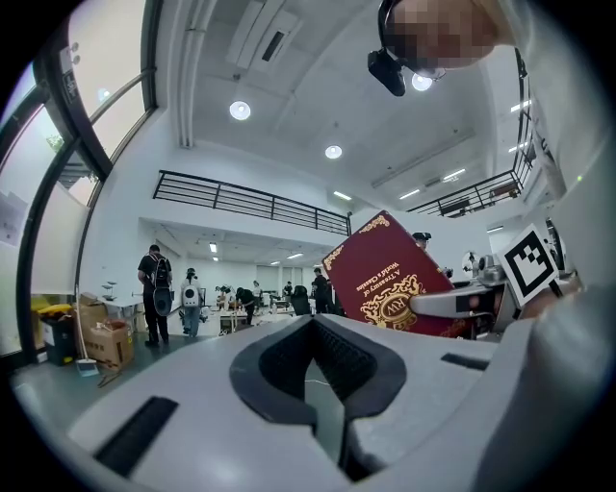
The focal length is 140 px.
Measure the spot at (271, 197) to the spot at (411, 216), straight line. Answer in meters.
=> 4.208
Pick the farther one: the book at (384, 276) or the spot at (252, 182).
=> spot at (252, 182)
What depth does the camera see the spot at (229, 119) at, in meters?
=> 3.371
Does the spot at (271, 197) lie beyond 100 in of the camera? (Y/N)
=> Y
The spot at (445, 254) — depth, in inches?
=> 113.6
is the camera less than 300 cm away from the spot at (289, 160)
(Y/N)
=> N
